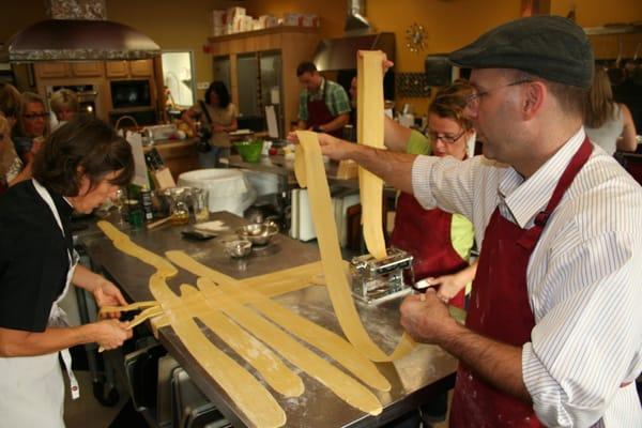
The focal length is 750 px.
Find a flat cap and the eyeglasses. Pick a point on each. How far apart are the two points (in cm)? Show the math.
Flat cap: at (534, 49), depth ~ 140.8 cm
Eyeglasses: at (483, 93), depth ~ 150.0 cm
Difference in the image plane ~ 10.2 cm
Depth difference = 150.0 - 140.8 = 9.2 cm
Straight-line distance = sqrt(difference in the image plane**2 + depth difference**2) = sqrt(10.2**2 + 9.2**2) = 13.7 cm
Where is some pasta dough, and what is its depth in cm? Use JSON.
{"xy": [335, 255], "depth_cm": 177.3}
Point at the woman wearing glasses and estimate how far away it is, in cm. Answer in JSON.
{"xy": [436, 225], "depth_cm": 223.4}
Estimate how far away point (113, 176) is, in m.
1.92
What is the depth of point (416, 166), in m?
1.95
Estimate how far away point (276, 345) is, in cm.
180.5
